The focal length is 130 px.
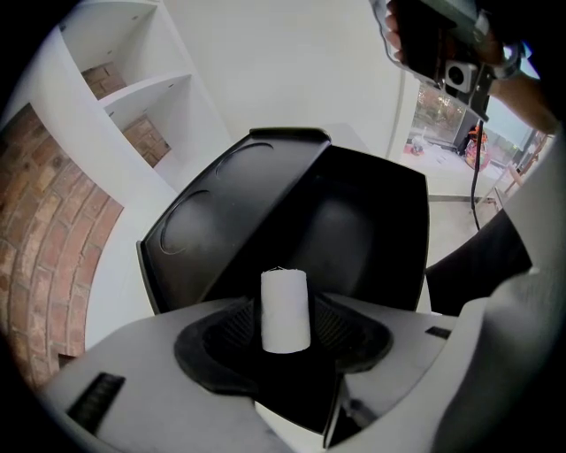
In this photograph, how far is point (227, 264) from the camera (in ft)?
0.293

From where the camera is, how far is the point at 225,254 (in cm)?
9.4

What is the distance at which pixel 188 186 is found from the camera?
0.510ft

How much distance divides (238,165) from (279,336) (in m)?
0.176

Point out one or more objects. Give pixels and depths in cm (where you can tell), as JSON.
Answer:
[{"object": "small white cylinder", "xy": [286, 312], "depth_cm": 7.6}, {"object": "open black box", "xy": [363, 238]}]

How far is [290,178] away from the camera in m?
0.119

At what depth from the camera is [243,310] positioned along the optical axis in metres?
0.071

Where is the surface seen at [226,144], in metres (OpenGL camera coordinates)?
(-0.191, 0.277, -0.386)

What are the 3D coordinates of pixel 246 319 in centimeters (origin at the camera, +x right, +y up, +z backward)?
(-2.4, -5.9, -7.3)

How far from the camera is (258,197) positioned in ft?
0.378

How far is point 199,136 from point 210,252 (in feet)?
1.488

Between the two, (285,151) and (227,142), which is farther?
(227,142)

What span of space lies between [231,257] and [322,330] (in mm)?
81

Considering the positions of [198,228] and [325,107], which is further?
[325,107]

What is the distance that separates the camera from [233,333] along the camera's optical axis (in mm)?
61

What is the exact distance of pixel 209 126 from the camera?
32.1 cm

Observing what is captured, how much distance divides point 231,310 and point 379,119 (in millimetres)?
804
